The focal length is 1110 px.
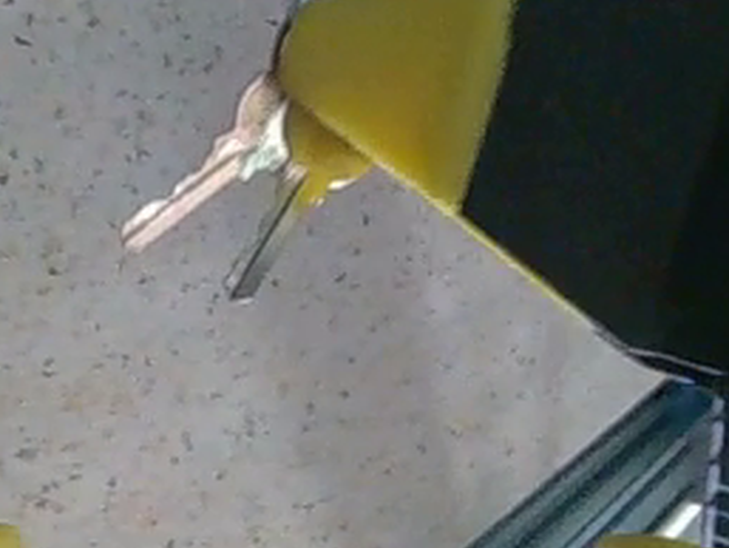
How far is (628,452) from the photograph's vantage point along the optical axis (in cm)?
59.9

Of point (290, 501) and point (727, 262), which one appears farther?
point (290, 501)

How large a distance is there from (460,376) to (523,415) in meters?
0.064

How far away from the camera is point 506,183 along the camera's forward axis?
154 mm

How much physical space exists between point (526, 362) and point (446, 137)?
13.08 inches

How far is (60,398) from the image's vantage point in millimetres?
267

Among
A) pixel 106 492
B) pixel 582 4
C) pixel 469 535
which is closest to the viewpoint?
pixel 582 4

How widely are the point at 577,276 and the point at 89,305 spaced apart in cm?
14.9

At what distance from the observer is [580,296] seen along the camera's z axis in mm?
156

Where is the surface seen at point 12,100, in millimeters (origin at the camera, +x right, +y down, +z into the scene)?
(-78, -38, 238)

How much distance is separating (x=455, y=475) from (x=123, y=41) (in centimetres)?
24.4

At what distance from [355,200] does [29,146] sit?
0.131m

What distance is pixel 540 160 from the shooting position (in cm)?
15.4

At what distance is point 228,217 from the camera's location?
30.4 centimetres

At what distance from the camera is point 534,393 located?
49.0 centimetres

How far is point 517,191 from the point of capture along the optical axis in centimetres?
15.4

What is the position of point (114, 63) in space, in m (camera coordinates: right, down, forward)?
(-0.060, -0.051, 0.260)

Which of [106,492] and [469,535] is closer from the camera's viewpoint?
[106,492]

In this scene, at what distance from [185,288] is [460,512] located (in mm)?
200

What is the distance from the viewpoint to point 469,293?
16.76 inches

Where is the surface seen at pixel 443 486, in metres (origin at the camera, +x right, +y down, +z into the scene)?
(0.030, 0.081, 0.436)

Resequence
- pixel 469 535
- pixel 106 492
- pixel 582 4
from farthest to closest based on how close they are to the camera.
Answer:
pixel 469 535, pixel 106 492, pixel 582 4
